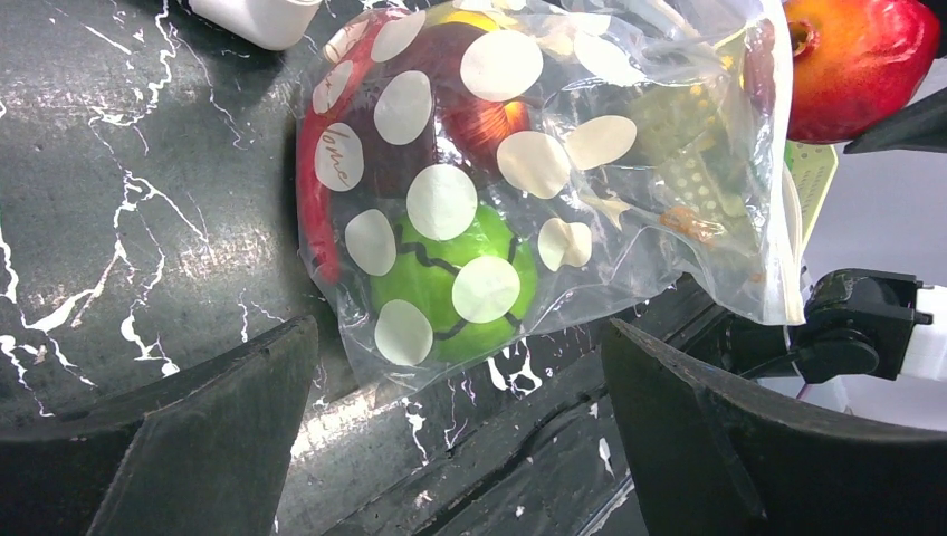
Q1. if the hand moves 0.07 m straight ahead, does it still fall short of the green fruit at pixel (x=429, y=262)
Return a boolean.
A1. False

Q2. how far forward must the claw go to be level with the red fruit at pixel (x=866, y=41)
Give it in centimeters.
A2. 12.2 cm

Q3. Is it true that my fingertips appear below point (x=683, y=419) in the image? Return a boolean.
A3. False

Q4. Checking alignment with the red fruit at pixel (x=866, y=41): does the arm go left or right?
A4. Right

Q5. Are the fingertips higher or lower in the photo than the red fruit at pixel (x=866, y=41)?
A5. Lower

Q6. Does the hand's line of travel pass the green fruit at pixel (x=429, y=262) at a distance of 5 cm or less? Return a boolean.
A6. True

